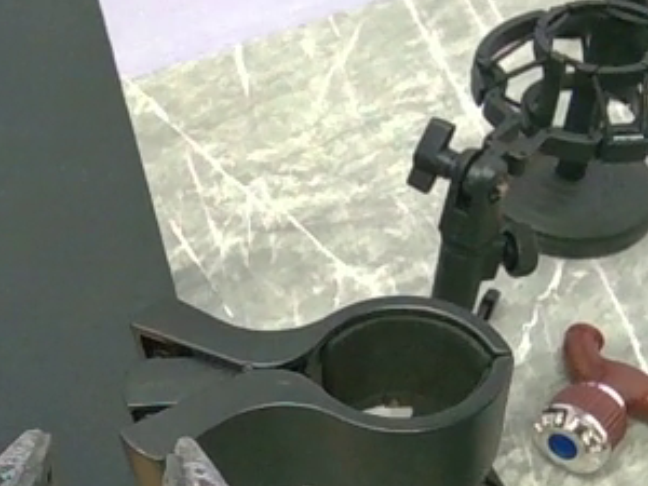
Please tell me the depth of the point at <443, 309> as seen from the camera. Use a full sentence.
The range from the camera to the point at <443, 309> is 0.250 m.

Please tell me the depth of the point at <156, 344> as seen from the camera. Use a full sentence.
The range from the camera to the point at <156, 344> is 0.252 m.

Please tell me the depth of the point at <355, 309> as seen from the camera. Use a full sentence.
The range from the camera to the point at <355, 309> is 0.249 m.

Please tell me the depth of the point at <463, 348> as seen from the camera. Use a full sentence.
The range from the camera to the point at <463, 348> is 0.248 m.

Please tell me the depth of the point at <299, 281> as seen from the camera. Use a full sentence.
The range from the camera to the point at <299, 281> is 0.578 m.

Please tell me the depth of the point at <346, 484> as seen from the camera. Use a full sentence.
The range from the camera to the point at <346, 484> is 0.244 m.

